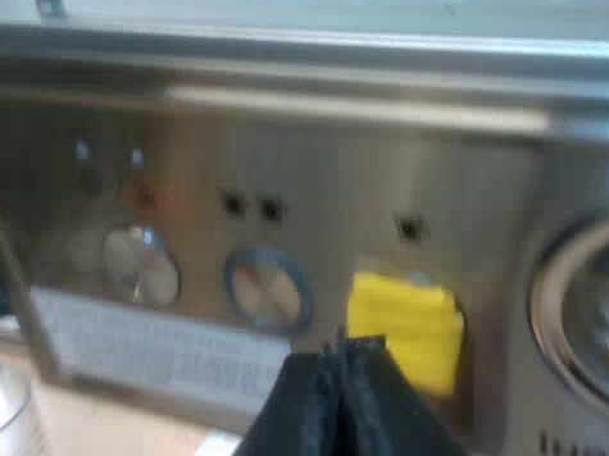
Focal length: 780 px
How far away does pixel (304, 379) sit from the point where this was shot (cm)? 10.1cm
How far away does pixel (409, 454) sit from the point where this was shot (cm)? 8.3cm
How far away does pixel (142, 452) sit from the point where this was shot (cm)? 48.2cm
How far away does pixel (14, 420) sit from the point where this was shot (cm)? 36.9cm
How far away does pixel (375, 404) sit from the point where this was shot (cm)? 9.4cm
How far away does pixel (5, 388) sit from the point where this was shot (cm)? 39.0cm
